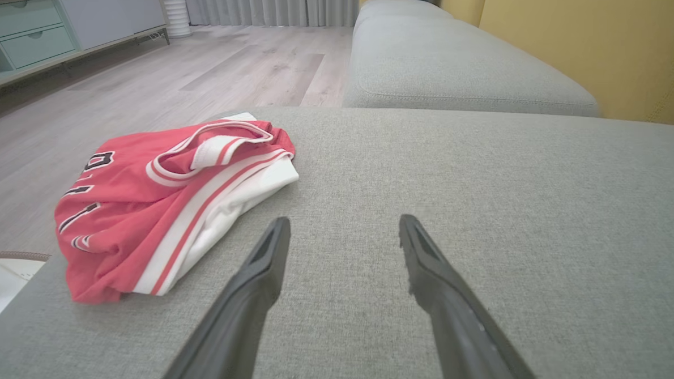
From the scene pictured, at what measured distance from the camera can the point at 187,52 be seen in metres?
2.35

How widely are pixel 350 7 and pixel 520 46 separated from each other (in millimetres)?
2835

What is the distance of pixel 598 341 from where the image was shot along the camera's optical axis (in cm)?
14.5

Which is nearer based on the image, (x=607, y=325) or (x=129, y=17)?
(x=607, y=325)

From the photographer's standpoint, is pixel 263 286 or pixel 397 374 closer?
pixel 263 286

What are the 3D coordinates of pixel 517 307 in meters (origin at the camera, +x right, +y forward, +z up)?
(0.111, 0.162, -0.073)

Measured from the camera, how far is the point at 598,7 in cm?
63.7

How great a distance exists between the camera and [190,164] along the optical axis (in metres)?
0.20

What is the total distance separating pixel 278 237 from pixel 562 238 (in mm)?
218

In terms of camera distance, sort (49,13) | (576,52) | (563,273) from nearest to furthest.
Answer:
(563,273) → (576,52) → (49,13)

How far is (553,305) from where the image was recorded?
0.531ft

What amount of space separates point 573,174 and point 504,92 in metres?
0.38

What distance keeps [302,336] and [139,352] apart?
0.312 feet

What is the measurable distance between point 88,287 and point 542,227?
0.32m

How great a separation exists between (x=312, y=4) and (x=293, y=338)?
3.84 metres

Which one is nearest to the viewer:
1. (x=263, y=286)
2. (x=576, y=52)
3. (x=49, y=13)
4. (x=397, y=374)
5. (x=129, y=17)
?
(x=263, y=286)

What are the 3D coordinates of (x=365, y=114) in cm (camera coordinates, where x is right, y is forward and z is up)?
(4.1, 40.1, 10.8)

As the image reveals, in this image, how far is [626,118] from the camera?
21.95 inches

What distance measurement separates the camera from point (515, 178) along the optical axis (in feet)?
0.83

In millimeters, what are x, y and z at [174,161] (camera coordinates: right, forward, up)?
(-116, 199, 20)

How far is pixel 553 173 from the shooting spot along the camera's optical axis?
0.26m

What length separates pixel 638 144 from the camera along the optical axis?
31.1 cm

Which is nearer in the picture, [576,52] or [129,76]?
[576,52]
